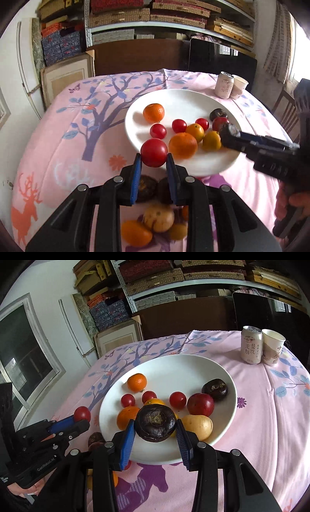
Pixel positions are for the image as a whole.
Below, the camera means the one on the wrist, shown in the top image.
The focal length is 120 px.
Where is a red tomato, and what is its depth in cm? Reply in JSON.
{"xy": [154, 152], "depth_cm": 11.2}
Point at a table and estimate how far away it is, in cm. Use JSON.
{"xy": [64, 147], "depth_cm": 20.4}
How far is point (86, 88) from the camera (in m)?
0.39
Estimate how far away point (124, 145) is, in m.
0.22
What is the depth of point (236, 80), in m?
0.33
